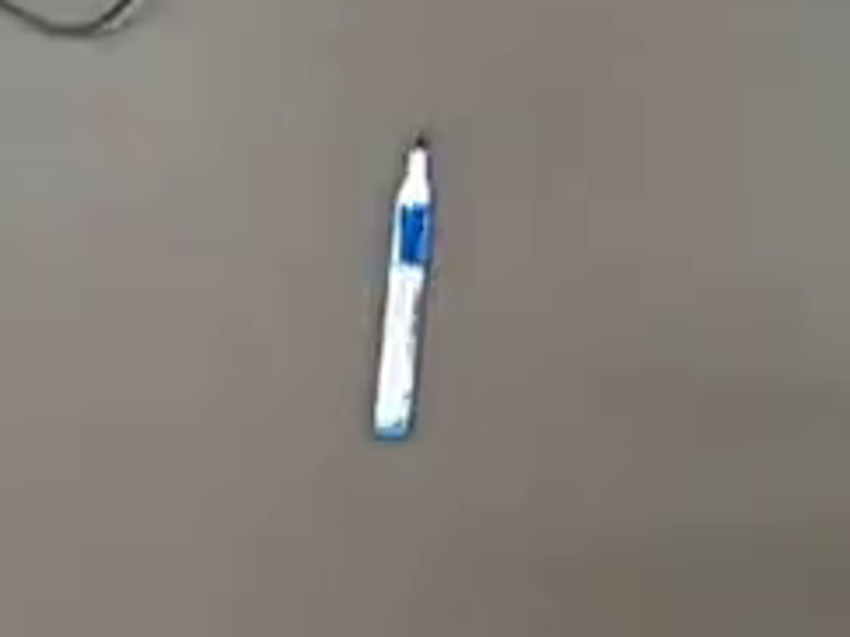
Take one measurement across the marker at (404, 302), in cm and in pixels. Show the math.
Actual span ≈ 13.8 cm
Endpoints: (391, 440), (421, 137)
Span in pixels = √((421 − 391)² + (440 − 137)²) = 304 px
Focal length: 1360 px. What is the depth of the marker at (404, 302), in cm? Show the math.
Distance from the camera = focal length × actual span ÷ span in pixels = 1360 × 13.8 ÷ 304 = 61.7 cm
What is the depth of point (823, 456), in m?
0.619
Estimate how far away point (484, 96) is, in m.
0.613
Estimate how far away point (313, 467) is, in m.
0.633
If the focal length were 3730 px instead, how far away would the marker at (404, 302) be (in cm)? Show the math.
Distance from the camera = focal length × actual span ÷ span in pixels = 3730 × 13.8 ÷ 304 = 169.3 cm
